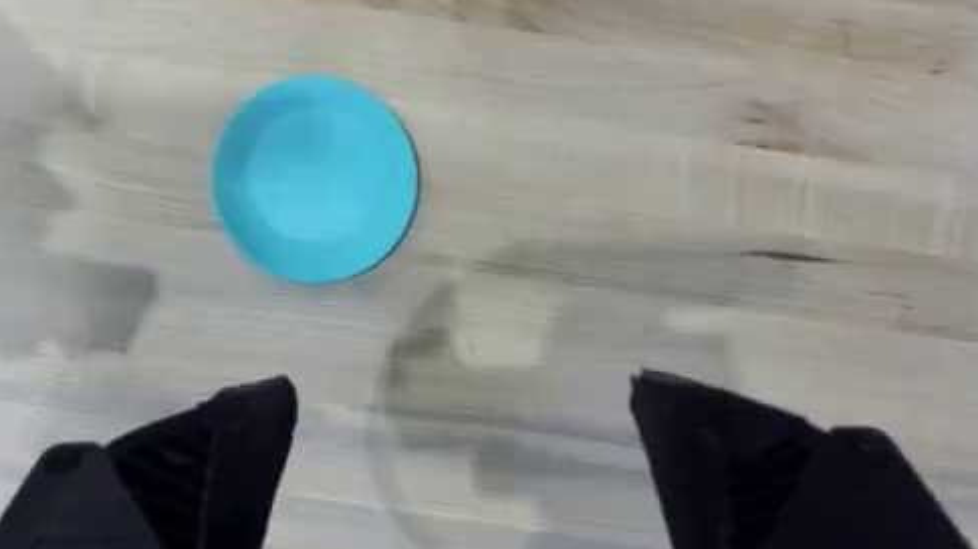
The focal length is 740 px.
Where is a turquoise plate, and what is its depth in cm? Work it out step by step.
Pixel: (313, 162)
Endpoints: (212, 178), (418, 178)
Apparent size = 418 - 212 = 206 px
Real size ~ 11.5 cm
Distance = focal length * real size / apparent size = 740 * 11.5 / 206 = 41.3 cm
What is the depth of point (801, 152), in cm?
41.8
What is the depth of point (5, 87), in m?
0.416
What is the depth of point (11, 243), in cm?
42.1
